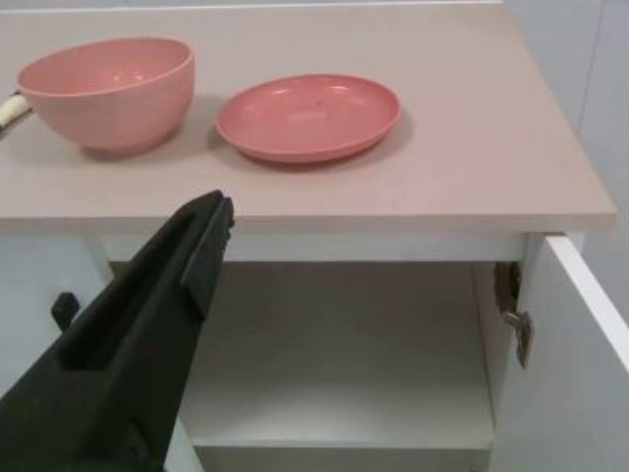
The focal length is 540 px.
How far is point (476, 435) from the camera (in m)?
0.648
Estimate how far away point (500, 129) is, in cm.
50.2
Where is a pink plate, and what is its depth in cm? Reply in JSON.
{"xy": [301, 120], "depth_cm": 53.0}
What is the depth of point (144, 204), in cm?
41.7
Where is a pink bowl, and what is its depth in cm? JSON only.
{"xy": [124, 113], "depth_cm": 43.2}
